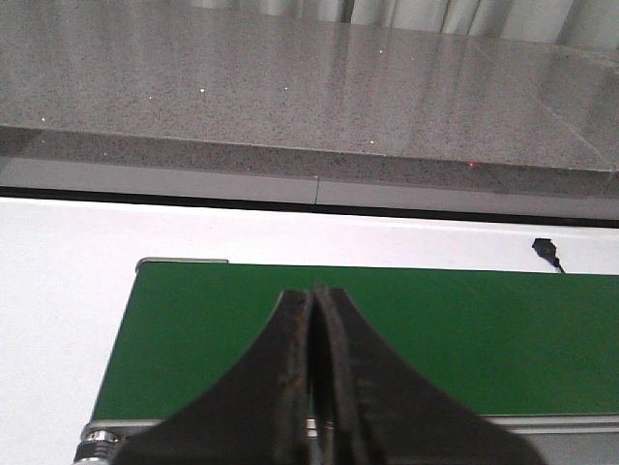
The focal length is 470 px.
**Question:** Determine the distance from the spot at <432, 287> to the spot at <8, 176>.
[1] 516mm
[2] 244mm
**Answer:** 1

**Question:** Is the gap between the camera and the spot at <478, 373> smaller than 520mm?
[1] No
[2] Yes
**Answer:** 2

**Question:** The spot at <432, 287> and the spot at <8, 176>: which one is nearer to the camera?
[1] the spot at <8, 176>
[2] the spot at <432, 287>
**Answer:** 2

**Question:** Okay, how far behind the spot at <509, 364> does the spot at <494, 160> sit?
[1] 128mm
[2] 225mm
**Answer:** 2

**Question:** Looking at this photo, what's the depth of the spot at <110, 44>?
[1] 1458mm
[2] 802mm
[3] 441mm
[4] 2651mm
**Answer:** 2

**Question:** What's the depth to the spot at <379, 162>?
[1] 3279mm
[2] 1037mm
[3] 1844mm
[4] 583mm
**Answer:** 4

